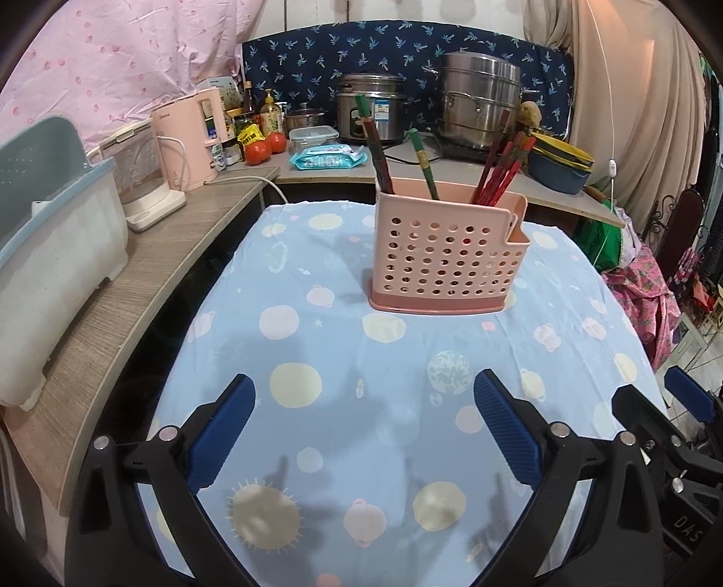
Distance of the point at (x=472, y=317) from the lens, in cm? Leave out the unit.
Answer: 32.9
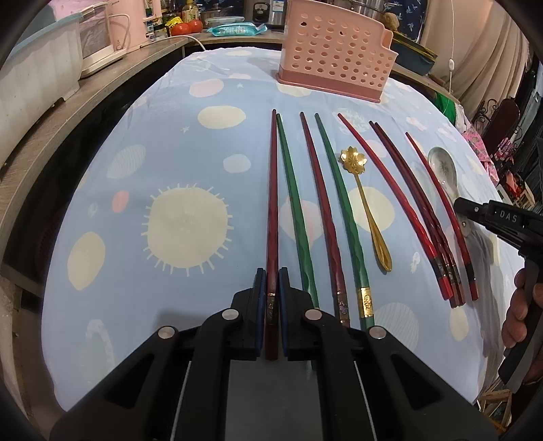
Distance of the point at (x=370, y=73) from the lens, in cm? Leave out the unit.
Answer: 24.6
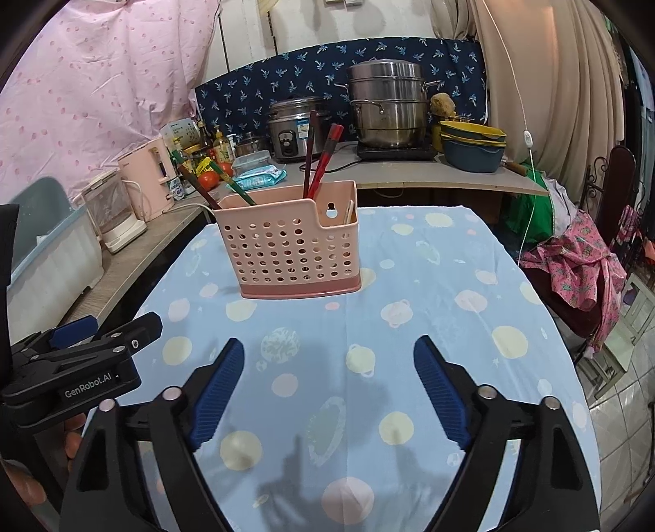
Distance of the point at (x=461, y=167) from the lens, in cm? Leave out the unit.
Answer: 68.8
